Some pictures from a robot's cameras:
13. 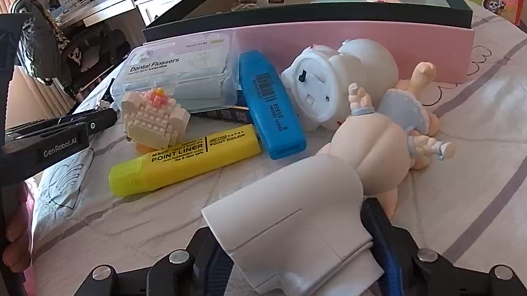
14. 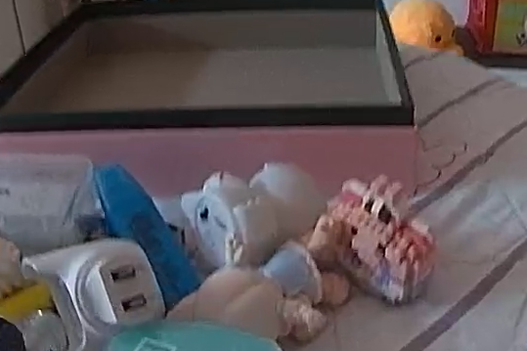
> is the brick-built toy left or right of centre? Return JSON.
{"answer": "right"}
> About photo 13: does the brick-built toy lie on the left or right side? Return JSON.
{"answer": "left"}
